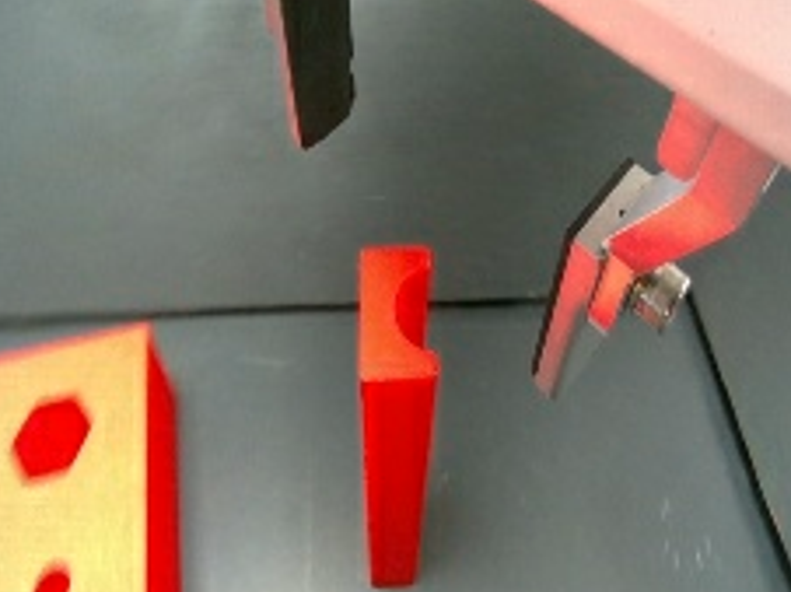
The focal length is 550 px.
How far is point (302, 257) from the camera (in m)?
0.343
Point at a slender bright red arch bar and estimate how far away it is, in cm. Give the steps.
Pixel: (400, 380)
Endpoints: (362, 416), (432, 416)
Apparent span = 432 - 362 = 70 px
True span ~ 2.2 cm
Distance = focal length * true span / apparent span = 550 * 2.2 / 70 = 17.3 cm
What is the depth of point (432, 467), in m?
0.310
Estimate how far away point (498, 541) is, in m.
0.292
